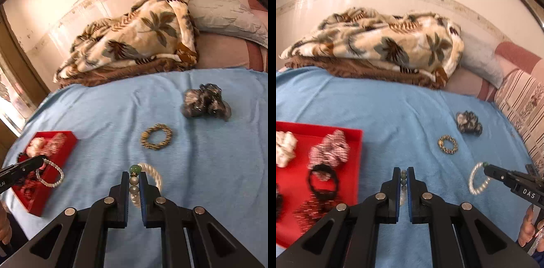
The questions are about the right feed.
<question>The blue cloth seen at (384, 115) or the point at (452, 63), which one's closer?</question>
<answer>blue cloth seen at (384, 115)</answer>
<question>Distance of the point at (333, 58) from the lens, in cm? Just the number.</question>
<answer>40.1</answer>
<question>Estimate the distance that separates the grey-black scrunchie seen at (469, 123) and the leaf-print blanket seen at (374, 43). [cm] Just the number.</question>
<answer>43.4</answer>
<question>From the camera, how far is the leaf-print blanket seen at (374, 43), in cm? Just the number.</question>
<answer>37.0</answer>
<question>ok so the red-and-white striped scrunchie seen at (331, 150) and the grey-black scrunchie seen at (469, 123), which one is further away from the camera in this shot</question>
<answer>grey-black scrunchie</answer>
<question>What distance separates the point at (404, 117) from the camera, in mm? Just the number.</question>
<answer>348</answer>
